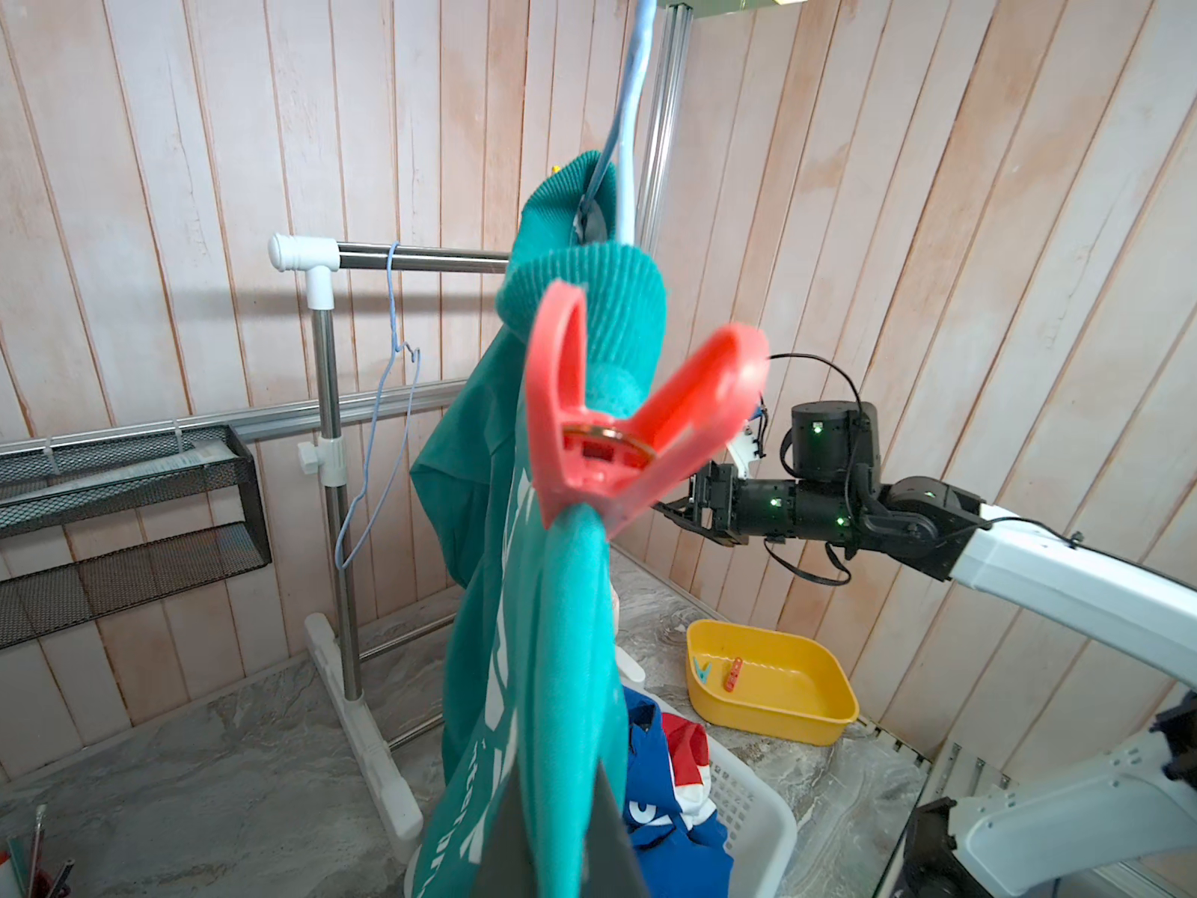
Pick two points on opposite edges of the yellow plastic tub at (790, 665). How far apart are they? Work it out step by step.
Actual size ~ 17.0 cm
Edges: (761, 733), (780, 632)
Size in the image = sqrt((780 - 761)**2 + (733 - 632)**2) = 103 px
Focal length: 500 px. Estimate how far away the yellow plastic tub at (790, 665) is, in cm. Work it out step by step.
Depth = focal length * actual size / size in the image = 500 * 17.0 / 103 = 82.5 cm
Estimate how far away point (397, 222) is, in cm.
68.7
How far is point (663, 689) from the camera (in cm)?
78.5
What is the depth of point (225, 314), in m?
0.597
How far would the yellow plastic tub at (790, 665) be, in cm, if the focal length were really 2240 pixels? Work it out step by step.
Depth = focal length * actual size / size in the image = 2240 * 17.0 / 103 = 369.7 cm
